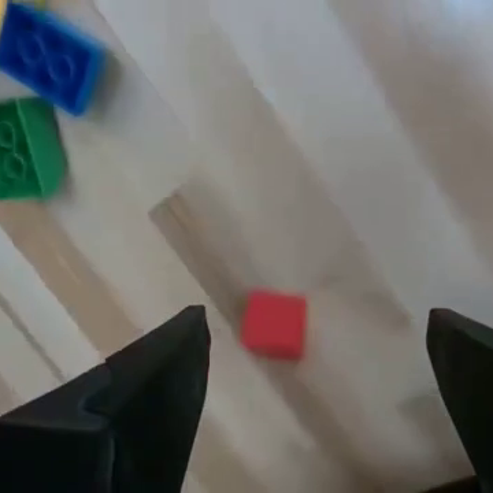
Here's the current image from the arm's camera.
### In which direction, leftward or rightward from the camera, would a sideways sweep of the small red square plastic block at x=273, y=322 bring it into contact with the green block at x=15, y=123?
leftward

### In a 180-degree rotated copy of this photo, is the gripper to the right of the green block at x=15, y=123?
no

